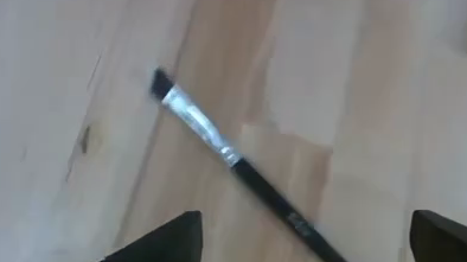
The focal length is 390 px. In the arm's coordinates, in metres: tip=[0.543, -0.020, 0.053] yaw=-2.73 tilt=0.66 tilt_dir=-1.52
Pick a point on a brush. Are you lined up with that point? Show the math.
Brush: at (166, 91)
Going straight down, the gripper lands at: (270, 240)
Offset right in the image ≈ -0.046 m
Offset up in the image ≈ 0.059 m
Image right, in the arm's axes = (cos(yaw), sin(yaw)) = (cos(-2.73), sin(-2.73)) = (-0.916, -0.400)
Image up, in the arm's axes = (-sin(yaw), cos(yaw)) = (0.400, -0.916)
Move = offset right * image right + offset up * image up = -0.046 * (-0.916, -0.400) + 0.059 * (0.400, -0.916) = (0.066, -0.036) m
Target = tip + move = (0.543, -0.020) + (0.066, -0.036) = (0.609, -0.056) m
Length of the move = sqrt(0.066^2 + (-0.036)^2) = 0.075 m
Lined up (within 0.02 m)? 0.075 >= 0.02, so no
